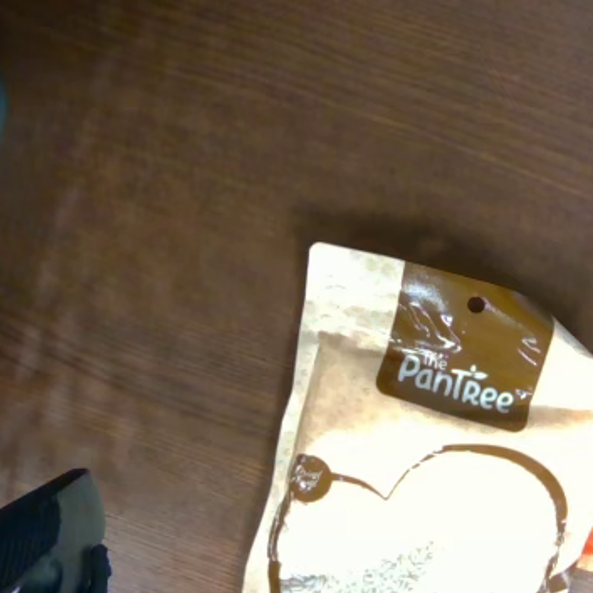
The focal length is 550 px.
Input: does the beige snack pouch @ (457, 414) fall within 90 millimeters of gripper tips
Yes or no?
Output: No
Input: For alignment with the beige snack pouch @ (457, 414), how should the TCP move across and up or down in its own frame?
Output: 38 millimeters to the right; 80 millimeters down
